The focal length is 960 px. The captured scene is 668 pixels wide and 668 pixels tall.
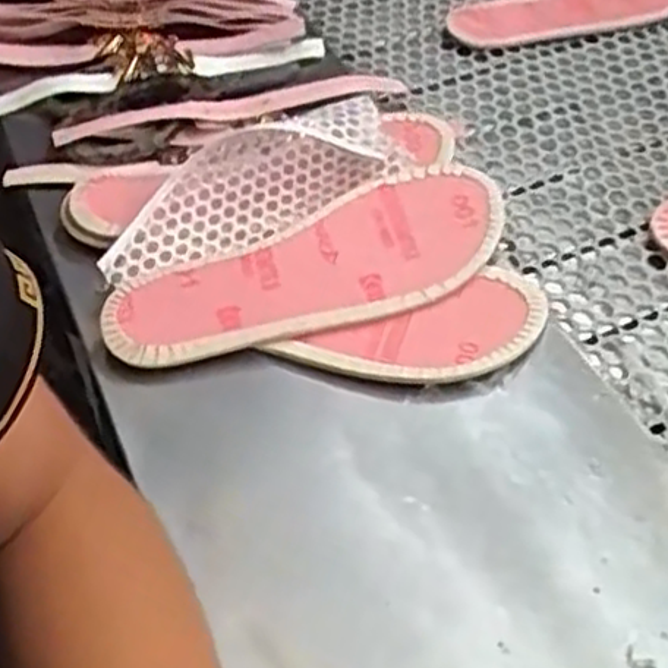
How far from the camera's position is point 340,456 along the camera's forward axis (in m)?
0.504

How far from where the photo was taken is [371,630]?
445 mm

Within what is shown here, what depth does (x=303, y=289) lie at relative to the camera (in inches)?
21.64

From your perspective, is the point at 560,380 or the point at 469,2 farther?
the point at 469,2

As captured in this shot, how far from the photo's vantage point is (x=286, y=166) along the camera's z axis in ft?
1.983

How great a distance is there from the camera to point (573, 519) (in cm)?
47.9

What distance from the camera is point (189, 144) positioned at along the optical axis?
641 mm

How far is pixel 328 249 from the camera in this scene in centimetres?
56.0

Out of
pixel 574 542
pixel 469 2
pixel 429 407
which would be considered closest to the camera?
pixel 574 542

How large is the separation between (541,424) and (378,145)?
0.204 metres

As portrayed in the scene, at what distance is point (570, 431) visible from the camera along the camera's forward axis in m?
0.505

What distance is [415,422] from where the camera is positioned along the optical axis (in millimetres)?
516

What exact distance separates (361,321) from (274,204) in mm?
104

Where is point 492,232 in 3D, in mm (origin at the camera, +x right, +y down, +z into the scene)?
(96, -62, 581)

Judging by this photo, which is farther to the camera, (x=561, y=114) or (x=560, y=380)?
(x=561, y=114)

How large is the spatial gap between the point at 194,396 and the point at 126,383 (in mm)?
39

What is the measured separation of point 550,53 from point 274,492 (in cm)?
45.0

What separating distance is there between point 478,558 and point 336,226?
0.683 feet

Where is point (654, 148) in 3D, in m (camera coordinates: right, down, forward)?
(0.228, -0.132, 0.682)

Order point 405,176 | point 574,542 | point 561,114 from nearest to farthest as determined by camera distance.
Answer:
point 574,542, point 405,176, point 561,114

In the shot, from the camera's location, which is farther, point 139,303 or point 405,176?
point 405,176

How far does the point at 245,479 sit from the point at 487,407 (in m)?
0.133

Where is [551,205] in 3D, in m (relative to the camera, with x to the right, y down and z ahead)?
(0.147, -0.087, 0.649)
